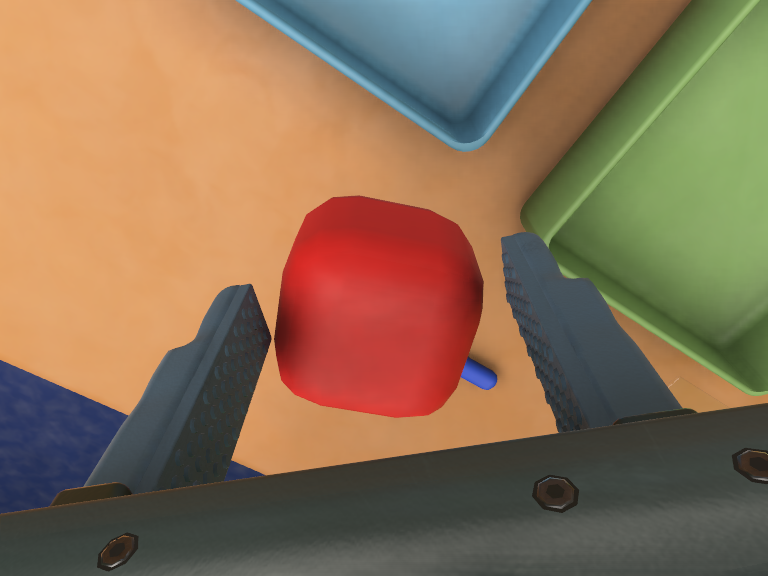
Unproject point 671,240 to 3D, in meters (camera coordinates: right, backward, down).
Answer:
(0.163, -0.300, -0.027)

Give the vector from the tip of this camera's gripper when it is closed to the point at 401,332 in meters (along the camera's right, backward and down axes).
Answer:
(0.006, 0.012, 0.011)

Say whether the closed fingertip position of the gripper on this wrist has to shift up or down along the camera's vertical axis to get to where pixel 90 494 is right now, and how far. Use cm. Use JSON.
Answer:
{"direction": "down", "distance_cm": 3.2}

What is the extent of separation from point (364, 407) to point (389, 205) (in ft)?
0.205

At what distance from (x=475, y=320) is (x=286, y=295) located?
0.174ft

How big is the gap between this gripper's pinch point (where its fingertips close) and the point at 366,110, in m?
0.149

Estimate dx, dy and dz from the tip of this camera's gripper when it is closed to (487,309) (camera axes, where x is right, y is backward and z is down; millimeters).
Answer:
(65, -174, 13)

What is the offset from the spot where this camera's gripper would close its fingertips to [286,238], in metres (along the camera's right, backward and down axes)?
(-0.055, -0.152, -0.029)

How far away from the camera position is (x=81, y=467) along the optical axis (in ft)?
4.782

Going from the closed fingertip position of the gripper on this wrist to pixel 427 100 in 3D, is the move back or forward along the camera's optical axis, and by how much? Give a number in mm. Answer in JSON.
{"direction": "forward", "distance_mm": 109}

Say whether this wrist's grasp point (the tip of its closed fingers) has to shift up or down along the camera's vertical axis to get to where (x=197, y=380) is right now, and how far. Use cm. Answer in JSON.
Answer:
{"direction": "down", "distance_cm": 1.9}

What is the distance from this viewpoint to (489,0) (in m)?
0.242

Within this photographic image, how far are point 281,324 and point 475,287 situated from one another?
56mm

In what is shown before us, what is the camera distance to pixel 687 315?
0.324m

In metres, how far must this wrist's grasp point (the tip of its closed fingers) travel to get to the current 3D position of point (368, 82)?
0.107

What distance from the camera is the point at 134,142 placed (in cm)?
27.9

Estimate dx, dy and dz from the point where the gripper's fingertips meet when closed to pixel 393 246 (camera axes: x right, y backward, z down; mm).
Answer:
(4, 10, -12)

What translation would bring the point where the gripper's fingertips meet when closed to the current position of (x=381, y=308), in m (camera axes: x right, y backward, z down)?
(0.000, 0.014, 0.005)

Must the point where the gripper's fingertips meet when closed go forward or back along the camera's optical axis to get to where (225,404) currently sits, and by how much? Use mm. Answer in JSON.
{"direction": "back", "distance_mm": 34}

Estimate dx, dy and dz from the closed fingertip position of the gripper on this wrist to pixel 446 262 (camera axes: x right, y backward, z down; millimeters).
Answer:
(18, 10, -7)
